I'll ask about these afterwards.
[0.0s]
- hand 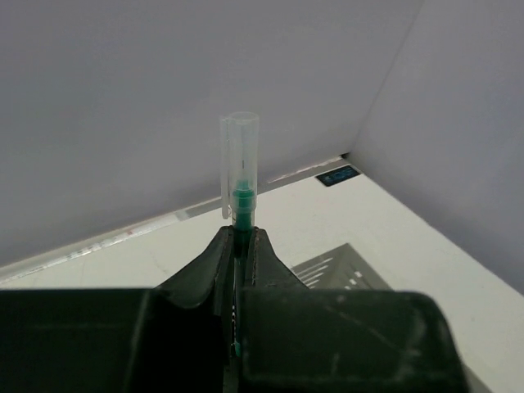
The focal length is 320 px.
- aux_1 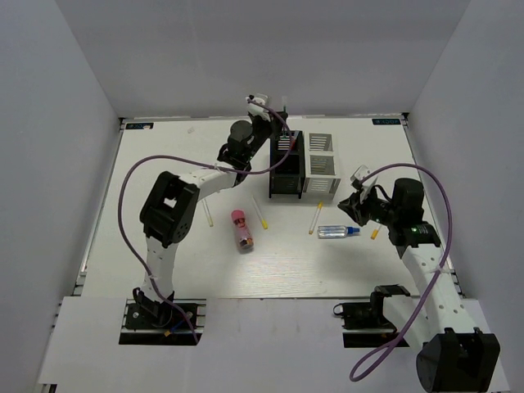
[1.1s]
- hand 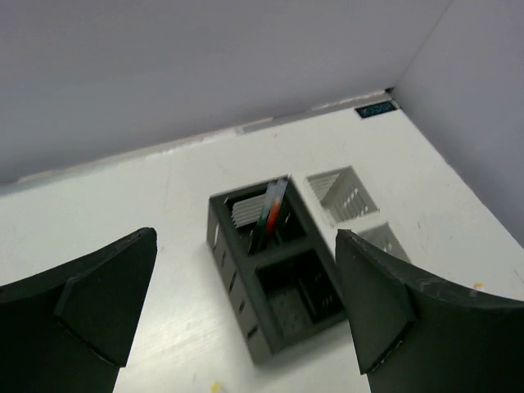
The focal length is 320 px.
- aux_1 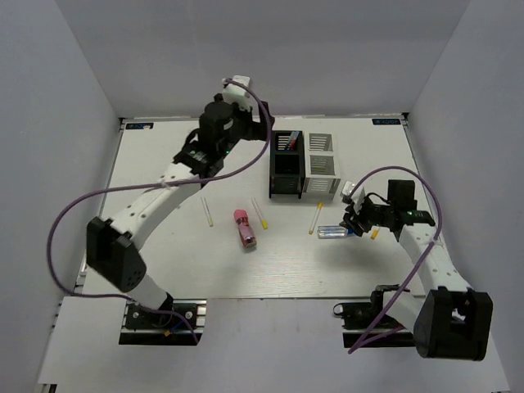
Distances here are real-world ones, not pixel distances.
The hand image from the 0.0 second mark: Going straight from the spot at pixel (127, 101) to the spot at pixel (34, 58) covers 8.9 centimetres.
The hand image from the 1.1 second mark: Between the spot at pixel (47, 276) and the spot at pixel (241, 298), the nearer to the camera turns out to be the spot at pixel (47, 276).
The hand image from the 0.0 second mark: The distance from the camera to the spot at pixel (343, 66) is 51.6 centimetres.
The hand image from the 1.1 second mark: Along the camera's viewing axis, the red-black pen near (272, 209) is 40.3 centimetres out.
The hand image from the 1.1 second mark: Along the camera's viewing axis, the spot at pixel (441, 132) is 70.5 centimetres out.
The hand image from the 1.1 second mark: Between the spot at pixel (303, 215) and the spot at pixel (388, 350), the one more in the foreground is the spot at pixel (388, 350).
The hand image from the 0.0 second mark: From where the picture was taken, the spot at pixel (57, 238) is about 39.2 centimetres away.
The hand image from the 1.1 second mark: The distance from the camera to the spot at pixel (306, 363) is 42.6 centimetres.
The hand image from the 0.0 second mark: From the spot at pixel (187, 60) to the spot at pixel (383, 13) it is 33.3 centimetres.
